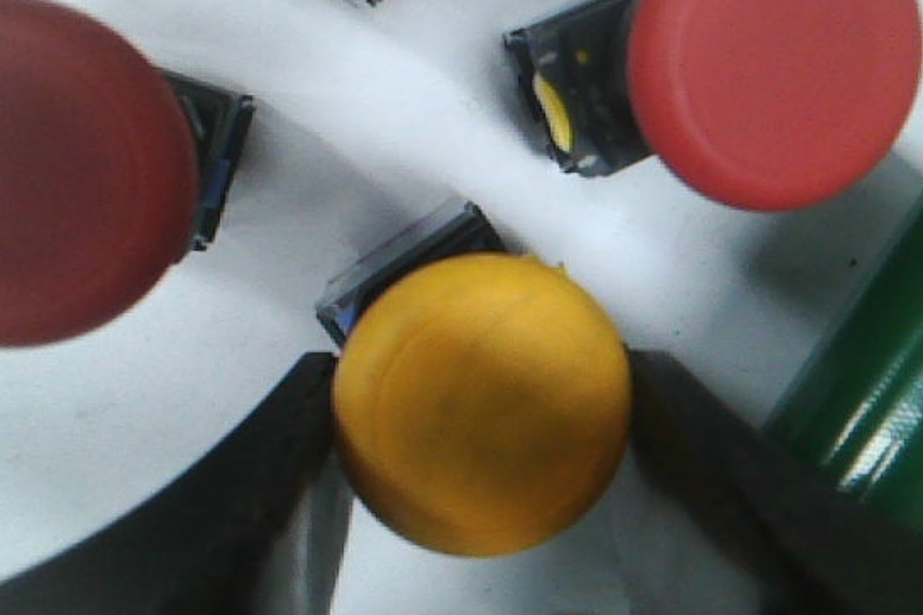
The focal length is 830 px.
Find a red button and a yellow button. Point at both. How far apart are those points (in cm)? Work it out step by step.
Red button: at (773, 66), depth: about 10.2 cm
Yellow button: at (483, 385), depth: about 10.3 cm
Offset across the image: about 5.3 cm
Depth offset = 10.3 - 10.2 = 0.1 cm
Straight-line distance = sqrt(offset across the image^2 + depth offset^2) = sqrt(5.3^2 + 0.1^2) = 5.3 cm
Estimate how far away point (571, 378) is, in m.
0.105
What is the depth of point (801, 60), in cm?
10.3
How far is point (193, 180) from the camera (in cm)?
9.5
